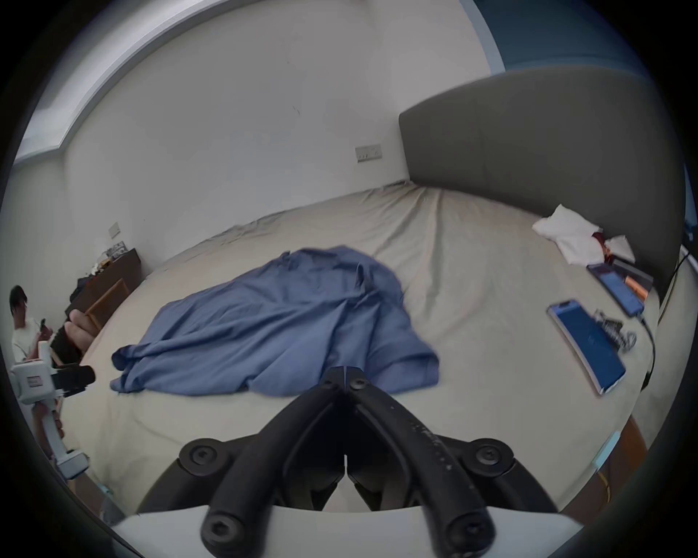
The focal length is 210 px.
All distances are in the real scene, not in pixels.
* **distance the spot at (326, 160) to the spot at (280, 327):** 122.3cm.
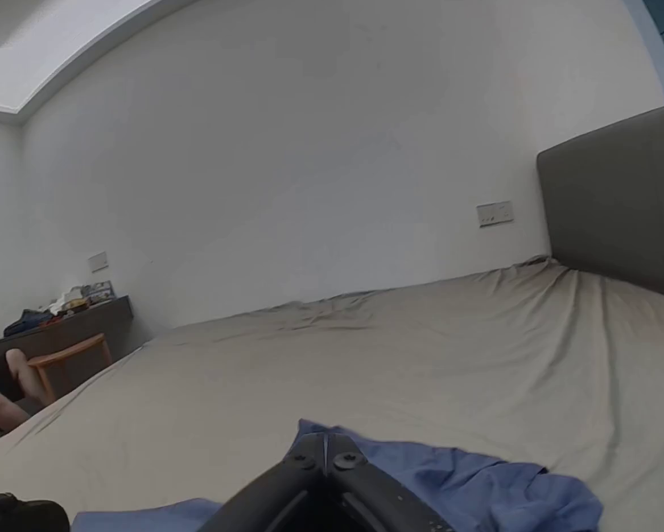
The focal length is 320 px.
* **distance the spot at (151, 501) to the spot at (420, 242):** 134.0cm.
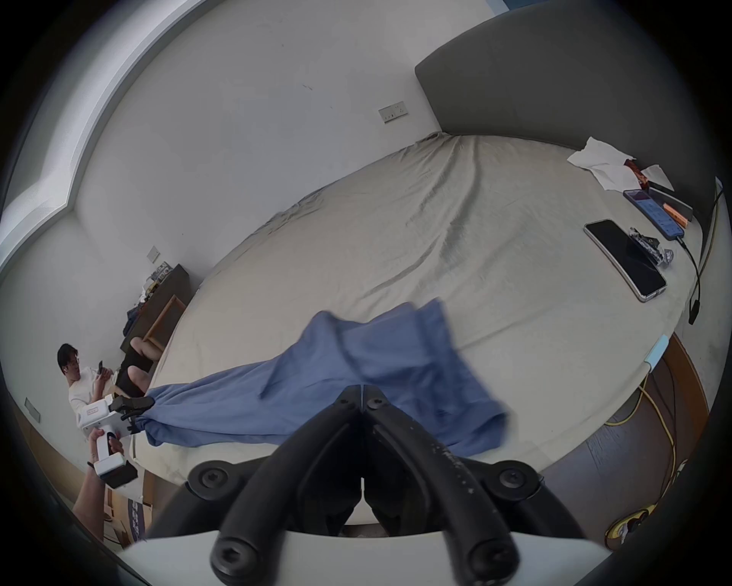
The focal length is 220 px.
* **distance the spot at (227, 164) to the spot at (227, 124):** 27.7cm.
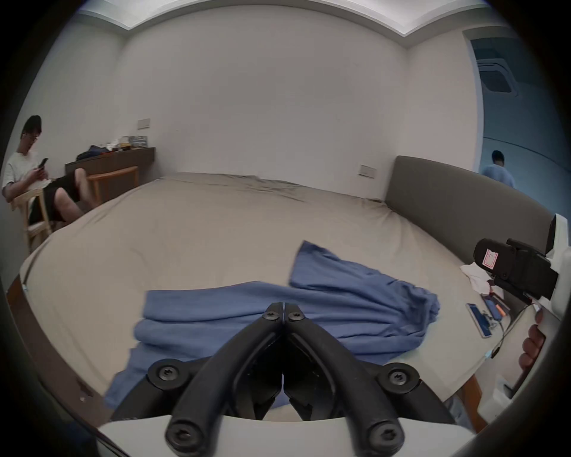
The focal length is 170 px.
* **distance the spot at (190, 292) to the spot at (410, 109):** 198.4cm.
